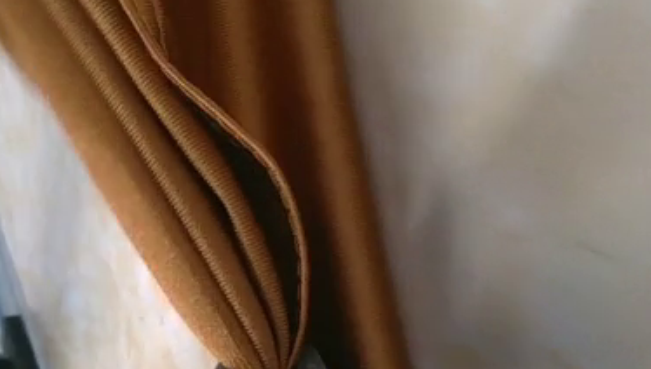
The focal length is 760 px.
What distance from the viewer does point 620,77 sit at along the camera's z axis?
4.06 inches

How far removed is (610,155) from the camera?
0.345ft

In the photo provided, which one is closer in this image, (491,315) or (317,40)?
(491,315)

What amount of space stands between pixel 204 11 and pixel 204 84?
1.6 centimetres

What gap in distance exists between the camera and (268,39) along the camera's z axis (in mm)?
153

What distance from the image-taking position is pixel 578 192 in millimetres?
110

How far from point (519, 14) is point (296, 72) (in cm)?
4.9

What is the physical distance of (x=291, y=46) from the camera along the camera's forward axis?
0.497 feet

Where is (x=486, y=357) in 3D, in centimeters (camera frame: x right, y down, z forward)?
(2.8, 3.0, 12.8)

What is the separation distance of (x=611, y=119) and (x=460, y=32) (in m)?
0.033

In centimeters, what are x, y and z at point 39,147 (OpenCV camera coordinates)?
(-14.8, -1.9, 38.7)

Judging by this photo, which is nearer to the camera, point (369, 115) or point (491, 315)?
point (491, 315)

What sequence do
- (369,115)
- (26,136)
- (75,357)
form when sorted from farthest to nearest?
(26,136), (75,357), (369,115)

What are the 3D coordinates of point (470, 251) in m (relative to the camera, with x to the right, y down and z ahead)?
(0.025, 0.012, 0.129)

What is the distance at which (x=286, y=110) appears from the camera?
151 mm

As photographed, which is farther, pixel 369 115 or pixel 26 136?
pixel 26 136

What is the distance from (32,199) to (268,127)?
0.303 m

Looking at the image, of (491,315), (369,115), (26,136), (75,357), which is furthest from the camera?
(26,136)

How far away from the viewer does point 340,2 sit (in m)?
0.156

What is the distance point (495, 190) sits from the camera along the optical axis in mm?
124

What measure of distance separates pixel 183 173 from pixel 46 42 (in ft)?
0.123

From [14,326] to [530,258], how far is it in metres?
0.426

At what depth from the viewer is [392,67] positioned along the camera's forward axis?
143mm
